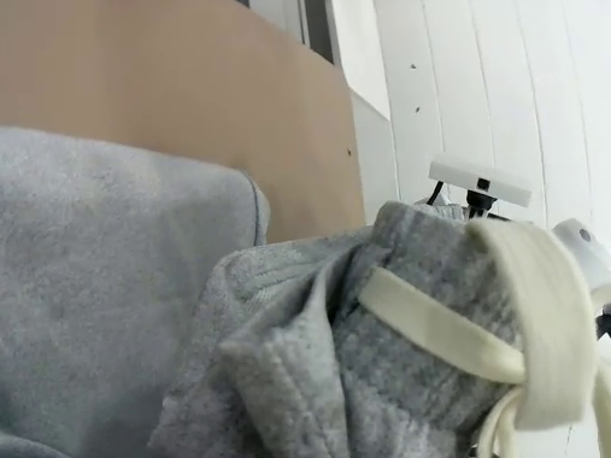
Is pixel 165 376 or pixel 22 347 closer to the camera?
pixel 22 347

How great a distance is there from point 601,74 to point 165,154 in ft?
5.459

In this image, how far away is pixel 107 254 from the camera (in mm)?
191

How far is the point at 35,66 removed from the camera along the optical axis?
6.06 inches

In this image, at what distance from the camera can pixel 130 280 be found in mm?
205

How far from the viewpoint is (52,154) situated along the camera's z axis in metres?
0.164

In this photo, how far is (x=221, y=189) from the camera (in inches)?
11.77

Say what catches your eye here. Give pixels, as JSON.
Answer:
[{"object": "waistband", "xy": [422, 358]}, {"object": "cream-white flat drawstring", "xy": [542, 345]}]

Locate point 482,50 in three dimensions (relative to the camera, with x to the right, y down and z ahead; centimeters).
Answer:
(62.8, -65.3, 139.3)

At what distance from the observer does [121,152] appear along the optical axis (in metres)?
0.206

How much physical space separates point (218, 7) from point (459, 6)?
54.76 inches

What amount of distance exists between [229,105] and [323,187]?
223mm

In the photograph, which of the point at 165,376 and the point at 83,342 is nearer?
the point at 83,342

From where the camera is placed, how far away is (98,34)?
191 mm

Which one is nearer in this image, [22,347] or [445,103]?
[22,347]

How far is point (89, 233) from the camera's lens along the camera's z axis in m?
0.182

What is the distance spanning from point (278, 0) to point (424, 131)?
0.706 metres

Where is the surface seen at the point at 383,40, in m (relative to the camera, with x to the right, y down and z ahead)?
(0.277, -0.688, 1.470)
